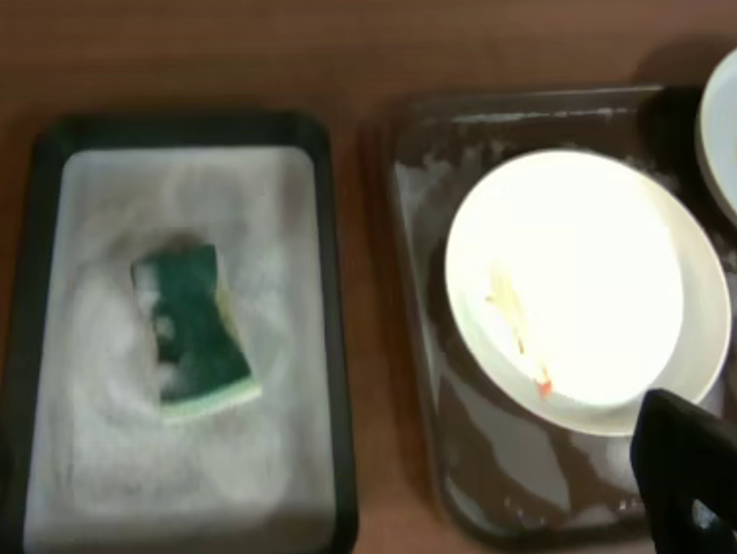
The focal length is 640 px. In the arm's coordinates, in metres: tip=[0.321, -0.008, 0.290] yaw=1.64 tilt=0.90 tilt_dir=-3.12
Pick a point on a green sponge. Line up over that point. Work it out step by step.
Green sponge: at (210, 382)
Where the gripper would land: (287, 488)
Offset right in the picture ≈ -0.045 m
Offset up in the picture ≈ 0.053 m
Picture right, in the arm's axes = (cos(yaw), sin(yaw)) = (cos(1.64), sin(1.64)) = (-0.069, 0.998)
Picture up, in the arm's axes = (-sin(yaw), cos(yaw)) = (-0.998, -0.069)
Move = offset right × picture right + offset up × picture up = -0.045 × (-0.069, 0.998) + 0.053 × (-0.998, -0.069) = (-0.050, -0.049) m
New position = tip + move = (0.321, -0.008) + (-0.050, -0.049) = (0.271, -0.057) m
Length of the move = √((-0.050)² + (-0.049)²) = 0.070 m
Already lined up (within 0.02 m)? 0.070 ≥ 0.02, so no
